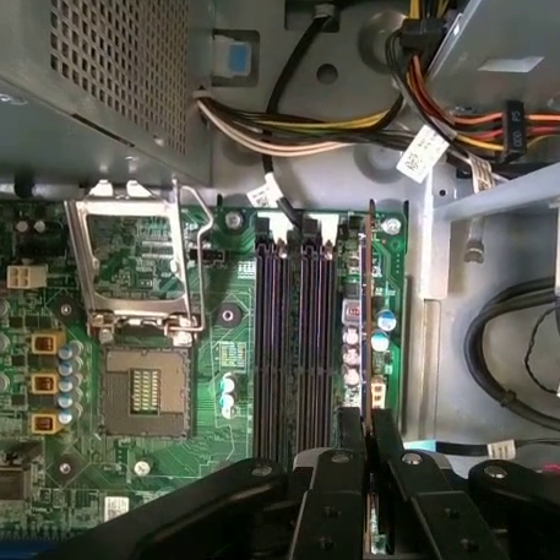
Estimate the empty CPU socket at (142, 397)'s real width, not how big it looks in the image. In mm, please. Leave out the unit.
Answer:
40
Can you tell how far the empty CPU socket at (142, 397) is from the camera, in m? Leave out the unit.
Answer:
0.225
